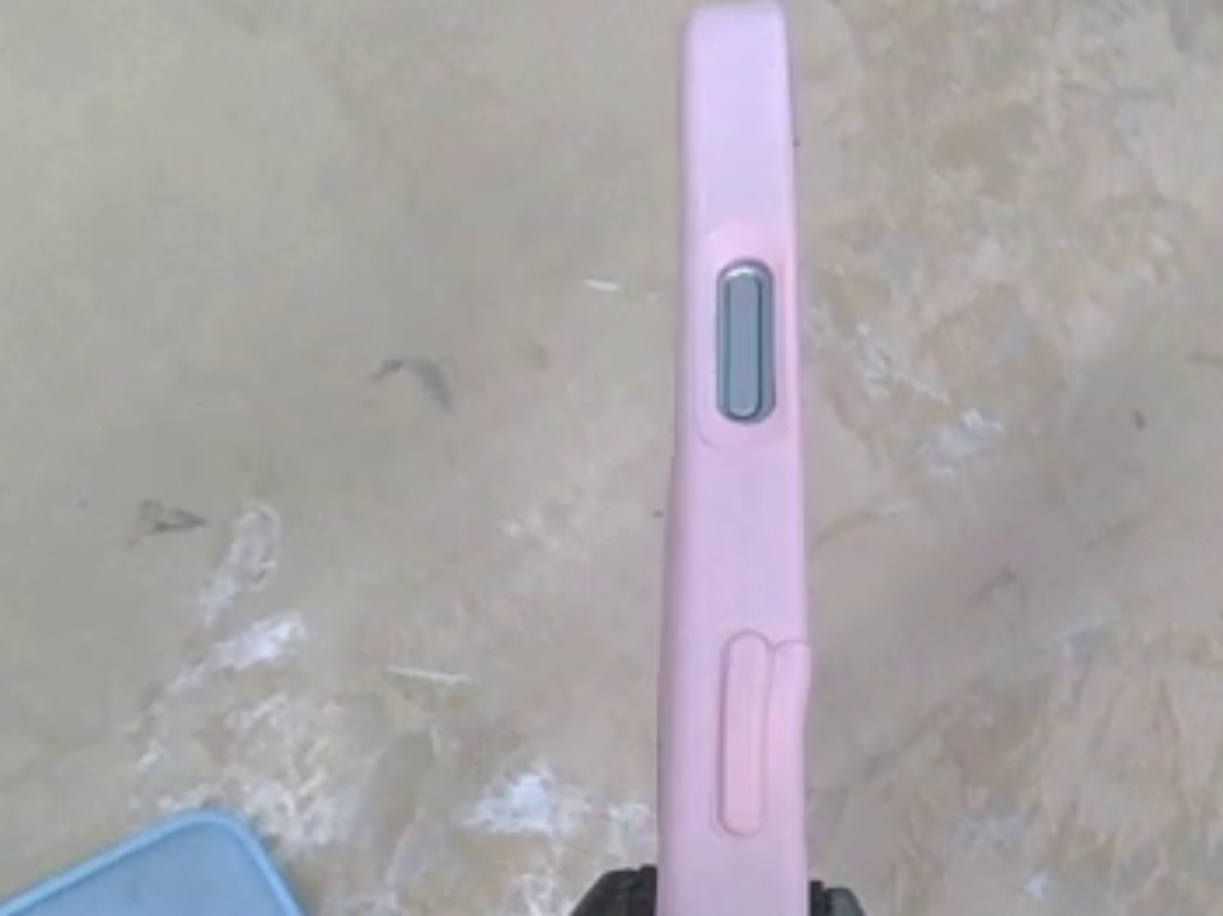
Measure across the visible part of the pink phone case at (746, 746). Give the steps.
Actual span ≈ 1.1 cm
Edges: (660, 745), (800, 747)
Span in the image = √((800 − 660)² + (747 − 745)²) = 140 px
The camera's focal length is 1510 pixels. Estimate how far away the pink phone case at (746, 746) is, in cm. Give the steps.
Distance = focal length × actual span / span in the image = 1510 × 1.1 / 140 = 11.9 cm
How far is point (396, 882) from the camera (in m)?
0.357
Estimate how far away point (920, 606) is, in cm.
41.8
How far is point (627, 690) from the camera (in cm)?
38.5
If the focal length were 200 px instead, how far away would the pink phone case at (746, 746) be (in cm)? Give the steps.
Distance = focal length × actual span / span in the image = 200 × 1.1 / 140 = 1.6 cm
